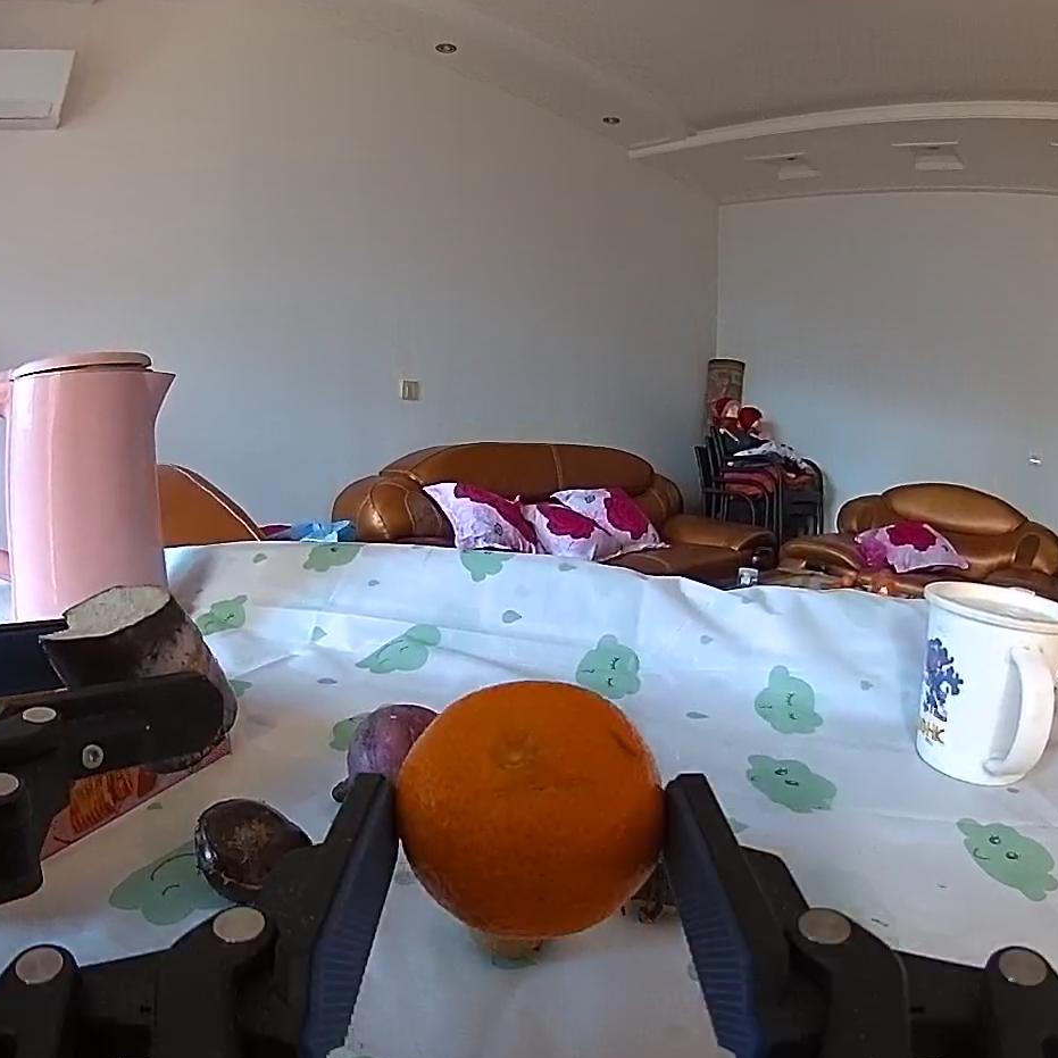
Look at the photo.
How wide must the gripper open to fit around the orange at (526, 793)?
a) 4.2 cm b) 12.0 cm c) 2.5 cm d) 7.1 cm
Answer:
a
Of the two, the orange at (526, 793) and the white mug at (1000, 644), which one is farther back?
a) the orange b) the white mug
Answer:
b
